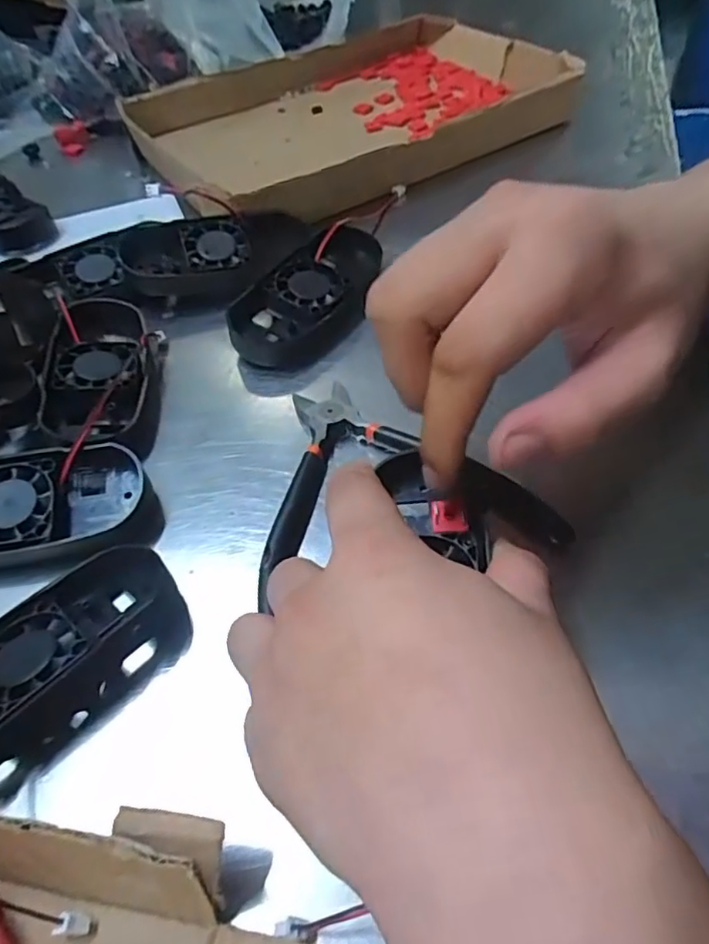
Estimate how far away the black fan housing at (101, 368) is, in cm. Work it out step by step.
Opposite edges: (101, 298), (101, 442)
Actual span ≈ 7.7 cm
Span in the image = 442 - 298 = 144 px
Focal length ≈ 590 px
Depth = focal length * actual span / span in the image = 590 * 7.7 / 144 = 31.5 cm
